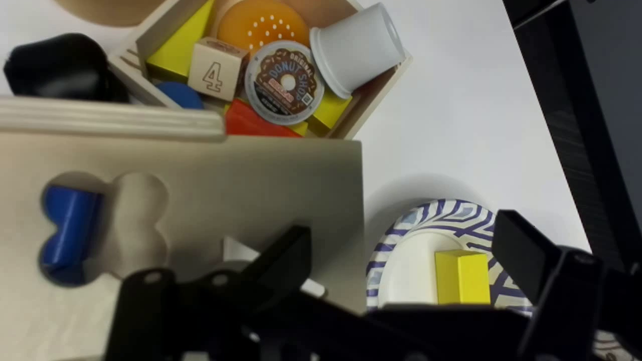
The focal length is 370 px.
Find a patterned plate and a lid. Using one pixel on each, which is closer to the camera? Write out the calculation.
Patterned plate: pixel (458, 218), depth ≈ 29.6 cm
Lid: pixel (284, 83), depth ≈ 22.0 cm
Depths: 22.0 < 29.6
Closer to the camera: lid
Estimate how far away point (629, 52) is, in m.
1.277
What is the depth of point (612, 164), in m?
1.377
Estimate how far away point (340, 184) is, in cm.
15.3
